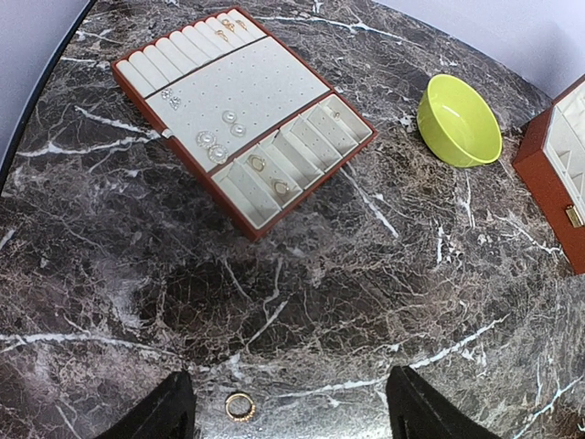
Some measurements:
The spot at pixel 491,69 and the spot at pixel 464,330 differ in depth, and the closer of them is the spot at pixel 464,330.
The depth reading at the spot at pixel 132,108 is 9.9 inches.
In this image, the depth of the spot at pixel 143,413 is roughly 2.5 inches.
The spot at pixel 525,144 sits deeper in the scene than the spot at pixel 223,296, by 5.7 inches.
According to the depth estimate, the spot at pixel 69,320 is 7.5 inches from the camera.
